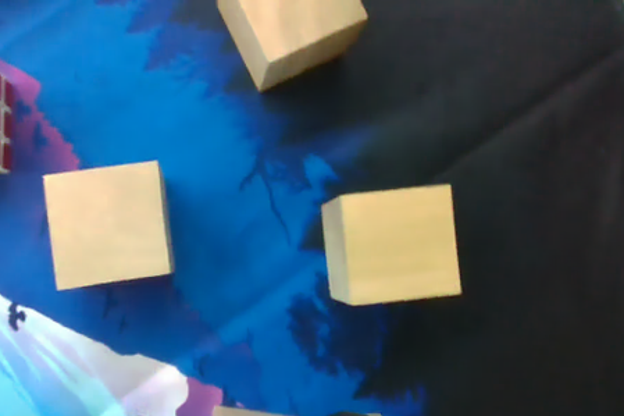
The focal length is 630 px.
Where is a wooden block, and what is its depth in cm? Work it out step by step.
Pixel: (107, 214)
Edges: (50, 233), (166, 216)
Size in the image = sqrt((166 - 50)^2 + (233 - 216)^2) = 117 px
Physical size: about 5.8 cm
Depth = focal length * physical size / size in the image = 630 * 5.8 / 117 = 31.2 cm
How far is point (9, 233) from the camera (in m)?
0.372
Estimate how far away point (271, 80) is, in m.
0.369
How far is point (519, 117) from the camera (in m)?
0.398
